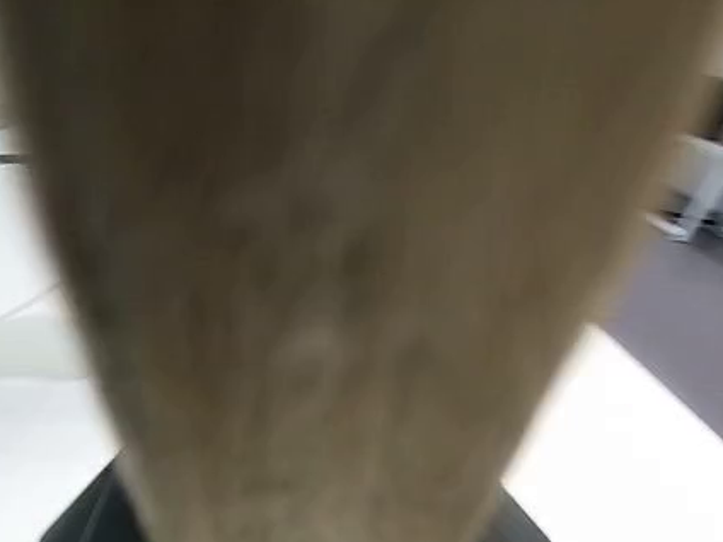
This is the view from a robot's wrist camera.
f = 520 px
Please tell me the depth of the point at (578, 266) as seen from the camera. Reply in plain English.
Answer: The camera sees the point at (578, 266) at a depth of 0.043 metres.
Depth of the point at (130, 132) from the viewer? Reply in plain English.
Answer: The distance between the lens and the point at (130, 132) is 0.036 metres.
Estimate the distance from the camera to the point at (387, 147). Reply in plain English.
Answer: The camera is separated from the point at (387, 147) by 0.038 metres.
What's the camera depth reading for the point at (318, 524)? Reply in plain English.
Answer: The distance from the camera to the point at (318, 524) is 0.051 metres.
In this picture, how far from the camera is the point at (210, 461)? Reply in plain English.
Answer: From the viewpoint of this photo, the point at (210, 461) is 0.047 metres away.
